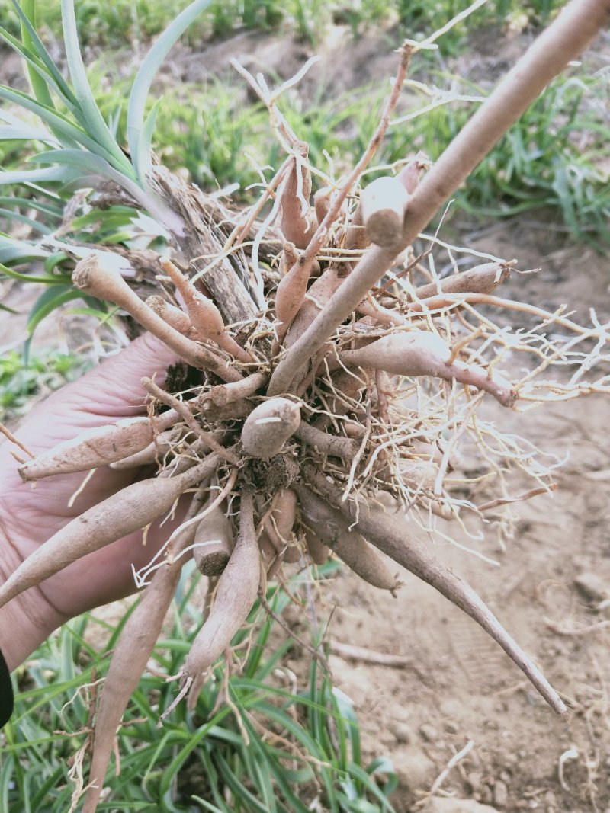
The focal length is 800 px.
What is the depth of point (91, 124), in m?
0.348
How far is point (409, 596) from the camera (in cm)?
49.7
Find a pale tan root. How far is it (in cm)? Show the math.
Pixel: (434, 575)
Edges: (306, 463), (565, 710)
Span in the image = √((565 − 306)² + (710 − 463)²) = 358 px
Physical span ≈ 14.0 cm
Depth = focal length × physical span / span in the image = 800 × 14.0 / 358 = 31.3 cm
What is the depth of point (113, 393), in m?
0.392
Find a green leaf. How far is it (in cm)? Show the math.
Pixel: (94, 169)
Edges: (39, 153), (153, 202)
Span in the image = √((153 − 39)² + (202 − 153)²) = 124 px
Physical span ≈ 5.5 cm
Depth = focal length × physical span / span in the image = 800 × 5.5 / 124 = 35.5 cm
